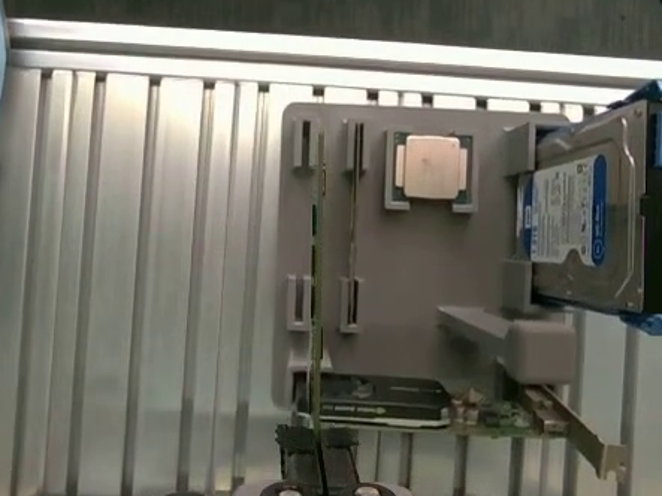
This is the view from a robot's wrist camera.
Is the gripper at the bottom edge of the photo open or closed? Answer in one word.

Closed

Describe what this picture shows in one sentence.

A gripper reaches in at the bottom of a grey fixture holding computer parts, including a processor, a hard drive and circuit boards, on a ridged metal surface.

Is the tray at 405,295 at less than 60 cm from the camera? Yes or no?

Yes.

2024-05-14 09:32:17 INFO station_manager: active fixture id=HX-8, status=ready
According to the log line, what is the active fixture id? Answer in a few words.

HX-8

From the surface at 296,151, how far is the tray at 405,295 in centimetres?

12.7 cm.

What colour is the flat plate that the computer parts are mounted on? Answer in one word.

Grey

